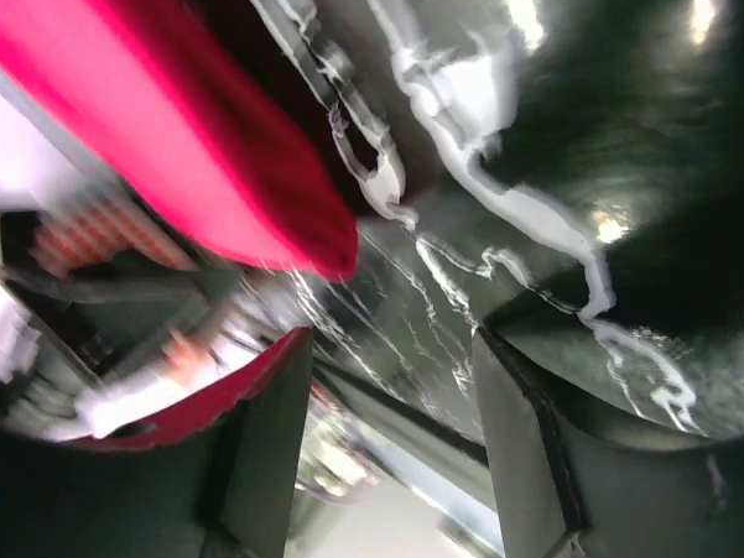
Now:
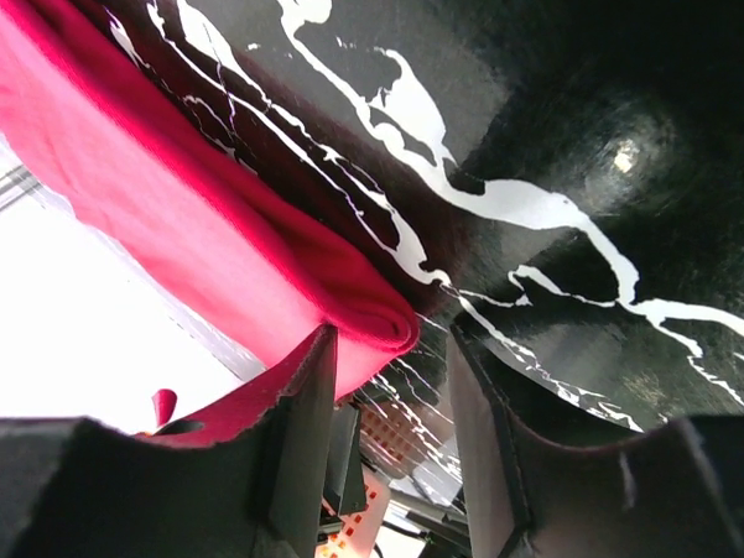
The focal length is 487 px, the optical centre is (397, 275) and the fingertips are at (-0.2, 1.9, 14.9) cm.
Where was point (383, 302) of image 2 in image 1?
[334, 223]
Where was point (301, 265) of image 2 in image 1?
[252, 168]
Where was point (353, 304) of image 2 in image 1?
[308, 231]
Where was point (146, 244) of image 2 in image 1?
out of view
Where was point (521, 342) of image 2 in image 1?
[461, 295]
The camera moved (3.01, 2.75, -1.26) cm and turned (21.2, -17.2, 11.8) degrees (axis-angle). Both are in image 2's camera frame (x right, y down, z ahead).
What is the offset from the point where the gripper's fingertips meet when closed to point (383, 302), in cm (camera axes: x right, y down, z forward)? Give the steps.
Match in image 1: (334, 223)
Lens distortion: small
Corrected for the turn = (334, 223) rotated by (-21.2, 17.2, -11.8) degrees = (492, 406)
Parallax in x = 492 - 383 = 109 px
Pixels from centre = 492 - 397 = 95 px
Depth = (focal length · move right - pixels from centre · move ahead) / parallax = (487 · 3.01 - 95 · (-1.26)) / 109 = (1465.87 - (-119.7)) / 109 = 1585.57 / 109 = 14.5 cm
Right of the camera = (x - centre x) · depth / focal length = (383 - 397) · 14.5 / 487 = -0.4 cm
Down from the camera = (y - centre y) · depth / focal length = (302 - 275) · 14.5 / 487 = 0.8 cm
Offset = (right, down, depth) - fingertips = (-0.4, 0.8, 14.5) - (-0.2, 1.9, 14.9) = (-0.2, -1.1, -0.4) cm
If I closed now, would that point be between the fingertips? maybe
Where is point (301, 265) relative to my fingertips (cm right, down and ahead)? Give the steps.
Match in image 1: (252, 168)
Lens distortion: small
Corrected for the turn = (252, 168) rotated by (-21.2, 17.2, -11.8) degrees = (404, 367)
Parallax in x = 404 - 301 = 103 px
Pixels from centre = 404 - 397 = 7 px
Depth = (focal length · move right - pixels from centre · move ahead) / parallax = (487 · 3.01 - 7 · (-1.26)) / 103 = (1465.87 - (-8.82)) / 103 = 1474.69 / 103 = 14.3 cm
Right of the camera = (x - centre x) · depth / focal length = (301 - 397) · 14.3 / 487 = -2.8 cm
Down from the camera = (y - centre y) · depth / focal length = (265 - 275) · 14.3 / 487 = -0.3 cm
Offset = (right, down, depth) - fingertips = (-2.8, -0.3, 14.3) - (-0.2, 1.9, 14.9) = (-2.6, -2.2, -0.6) cm
If I closed now, would that point be between the fingertips? no
